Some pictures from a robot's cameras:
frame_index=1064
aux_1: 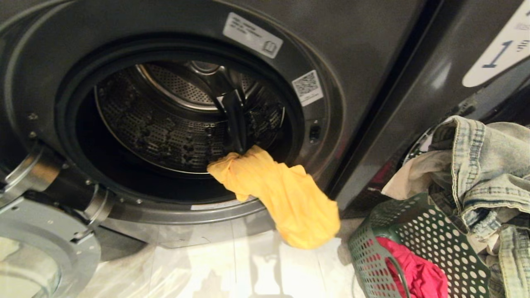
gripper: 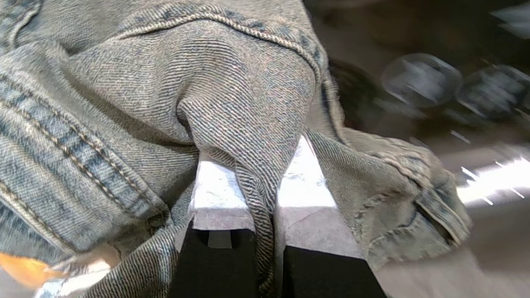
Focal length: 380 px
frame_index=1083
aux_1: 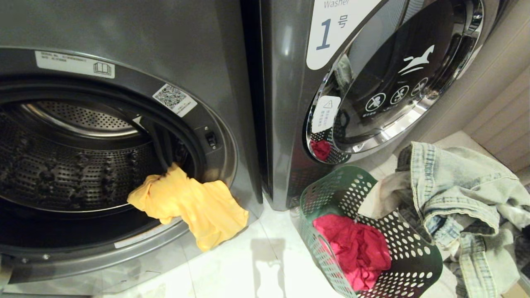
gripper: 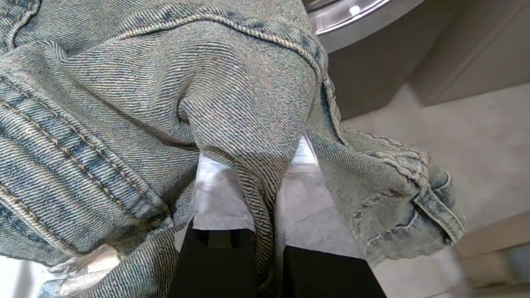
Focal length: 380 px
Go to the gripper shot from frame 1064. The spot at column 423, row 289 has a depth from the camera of 0.801 meters.
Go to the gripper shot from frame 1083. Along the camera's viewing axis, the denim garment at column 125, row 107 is 0.121 meters out.
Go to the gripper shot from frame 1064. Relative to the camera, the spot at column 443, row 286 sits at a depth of 0.820 meters.
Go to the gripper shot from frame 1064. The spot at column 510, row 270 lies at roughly 0.853 meters from the camera.
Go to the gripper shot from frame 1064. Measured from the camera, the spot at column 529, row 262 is 0.850 meters away.
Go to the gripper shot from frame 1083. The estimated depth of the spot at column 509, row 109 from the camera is 0.898 meters.
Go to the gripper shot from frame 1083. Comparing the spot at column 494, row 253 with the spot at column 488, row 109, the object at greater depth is the spot at column 488, row 109.
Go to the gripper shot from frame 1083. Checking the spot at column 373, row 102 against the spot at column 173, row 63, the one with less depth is the spot at column 173, row 63.
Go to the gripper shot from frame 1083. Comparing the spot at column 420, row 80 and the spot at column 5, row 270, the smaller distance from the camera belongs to the spot at column 5, row 270.
